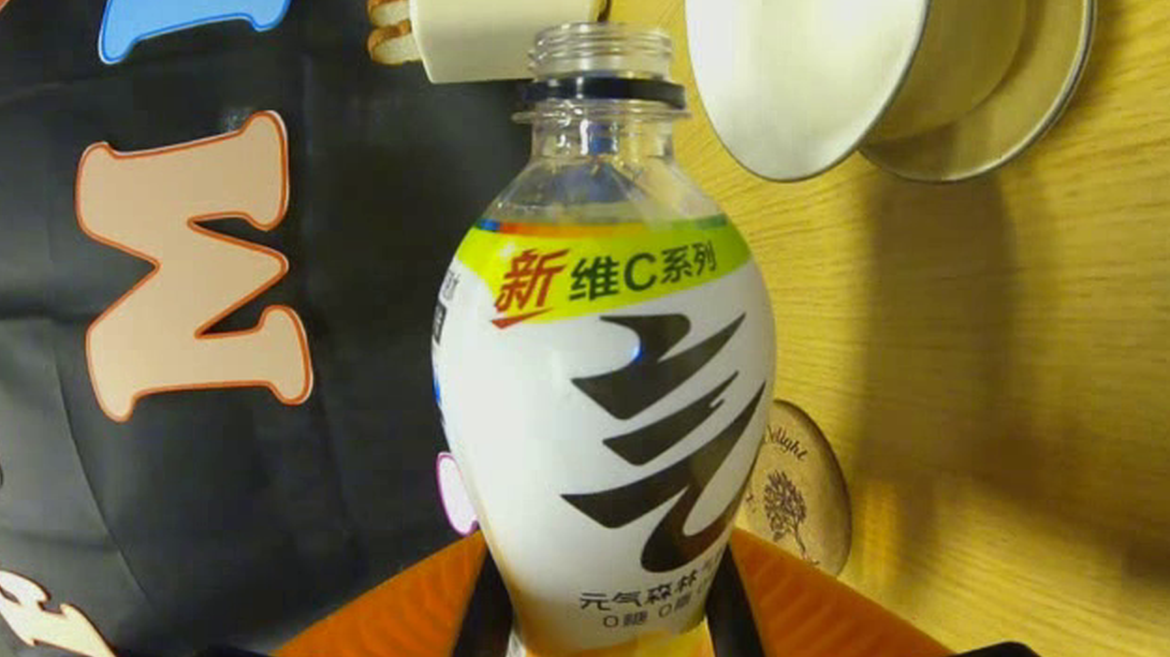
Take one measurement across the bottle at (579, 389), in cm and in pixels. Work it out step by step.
Actual size: about 5.2 cm
Edges: (437, 389), (772, 389)
Apparent size = 772 - 437 = 335 px
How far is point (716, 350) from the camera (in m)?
0.083
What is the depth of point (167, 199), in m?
0.631
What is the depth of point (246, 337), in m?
0.653
